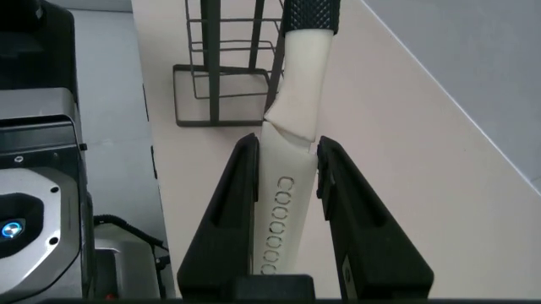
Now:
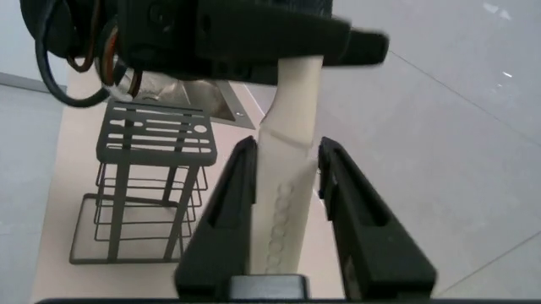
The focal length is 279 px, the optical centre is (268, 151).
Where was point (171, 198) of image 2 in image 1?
[257, 65]
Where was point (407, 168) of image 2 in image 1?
out of view
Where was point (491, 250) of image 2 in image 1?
out of view
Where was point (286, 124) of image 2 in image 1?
moved
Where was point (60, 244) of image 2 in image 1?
[165, 110]
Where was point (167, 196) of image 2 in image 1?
[254, 62]
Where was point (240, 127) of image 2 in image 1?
out of view
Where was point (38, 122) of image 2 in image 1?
[114, 43]
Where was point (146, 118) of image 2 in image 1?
out of view
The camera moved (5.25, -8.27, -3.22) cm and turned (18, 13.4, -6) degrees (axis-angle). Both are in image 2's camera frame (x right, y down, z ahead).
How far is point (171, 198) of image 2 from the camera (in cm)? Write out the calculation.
Same point in image 1: (257, 65)
Lens distortion: small
With the camera's turn undone = (257, 65) rotated by (-18, -13.4, 6) degrees = (196, 150)
Disparity in y = 150 − 198 = -48 px
Pixels from centre = 150 − 151 = -1 px
Depth = (focal length × move down − pixels from centre × move ahead) / disparity = (279 × (-8.27) − (-1) × (-3.22)) / (-48) = (-2307.33 − 3.22) / (-48) = -2310.55 / (-48) = 48.1 cm
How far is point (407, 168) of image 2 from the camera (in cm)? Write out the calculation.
Same point in image 1: out of view, so can't triangulate
Depth by eye ≈ 56.0 cm
